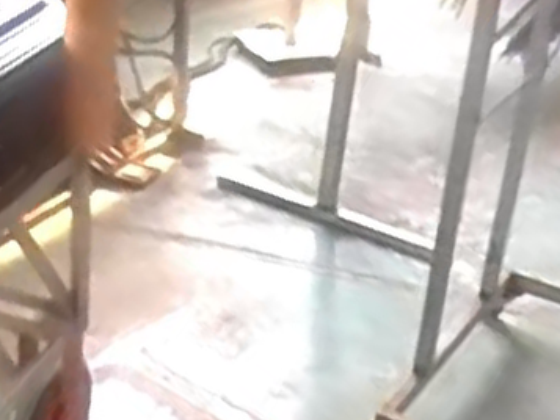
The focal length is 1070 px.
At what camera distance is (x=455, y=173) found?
213.5 centimetres

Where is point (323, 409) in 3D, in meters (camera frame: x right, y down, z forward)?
(0.097, 0.447, 2.388)

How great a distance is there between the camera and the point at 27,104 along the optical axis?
1.61 meters

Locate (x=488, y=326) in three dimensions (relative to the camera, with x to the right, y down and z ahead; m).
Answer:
(0.518, 0.293, 2.707)

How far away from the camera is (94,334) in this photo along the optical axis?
98.32 inches

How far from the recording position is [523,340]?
8.940 ft

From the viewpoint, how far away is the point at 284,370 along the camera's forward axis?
2518 millimetres

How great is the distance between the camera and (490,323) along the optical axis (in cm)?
271.3

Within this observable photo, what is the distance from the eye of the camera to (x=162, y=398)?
2.36 metres

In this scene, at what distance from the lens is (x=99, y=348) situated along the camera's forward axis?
249.1cm

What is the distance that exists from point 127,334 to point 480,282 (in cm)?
90.6

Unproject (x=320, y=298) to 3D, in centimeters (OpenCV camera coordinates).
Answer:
(10.7, 23.7, 286.3)

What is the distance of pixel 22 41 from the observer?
1641mm

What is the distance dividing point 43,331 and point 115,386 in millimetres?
490
